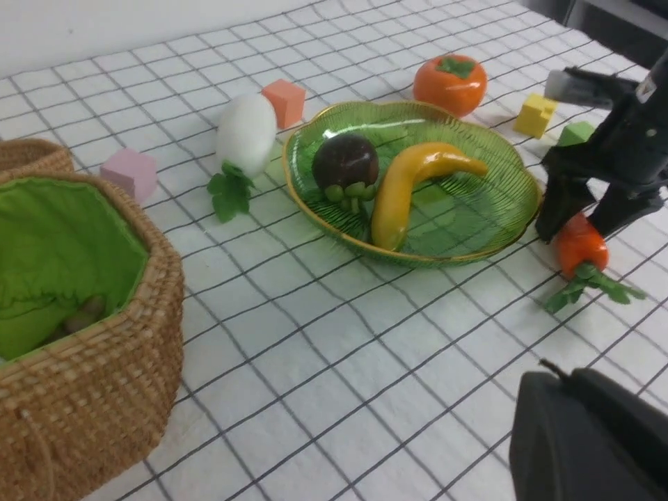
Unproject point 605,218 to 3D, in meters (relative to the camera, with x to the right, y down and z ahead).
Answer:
(0.241, -0.028, 0.571)

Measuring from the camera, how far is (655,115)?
0.476 meters

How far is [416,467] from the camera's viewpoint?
429mm

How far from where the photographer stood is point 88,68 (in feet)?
2.512

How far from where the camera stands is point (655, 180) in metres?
0.532

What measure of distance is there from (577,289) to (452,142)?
0.237 m

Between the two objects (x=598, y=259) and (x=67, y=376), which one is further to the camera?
(x=598, y=259)

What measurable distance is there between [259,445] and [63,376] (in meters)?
0.160

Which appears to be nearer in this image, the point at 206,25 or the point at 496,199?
the point at 496,199

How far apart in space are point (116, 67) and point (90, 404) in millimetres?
563

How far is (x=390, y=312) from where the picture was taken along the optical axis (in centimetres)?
53.2

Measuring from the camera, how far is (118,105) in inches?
28.06

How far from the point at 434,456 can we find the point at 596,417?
1.180 feet

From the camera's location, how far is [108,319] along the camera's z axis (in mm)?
325

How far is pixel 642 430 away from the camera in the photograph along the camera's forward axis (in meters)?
0.095

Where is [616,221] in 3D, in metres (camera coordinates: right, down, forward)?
(0.249, -0.025, 0.565)

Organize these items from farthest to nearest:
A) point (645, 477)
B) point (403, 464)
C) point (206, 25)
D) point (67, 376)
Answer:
point (206, 25) → point (403, 464) → point (67, 376) → point (645, 477)

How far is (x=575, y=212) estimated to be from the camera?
0.569 meters

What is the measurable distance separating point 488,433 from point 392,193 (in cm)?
22.8

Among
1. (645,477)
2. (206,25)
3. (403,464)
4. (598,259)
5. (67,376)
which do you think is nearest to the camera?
(645,477)

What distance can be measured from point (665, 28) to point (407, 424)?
3.818 ft

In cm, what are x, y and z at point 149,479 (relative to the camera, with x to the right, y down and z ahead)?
(-11.7, 14.6, 39.6)

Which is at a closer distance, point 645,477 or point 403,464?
point 645,477
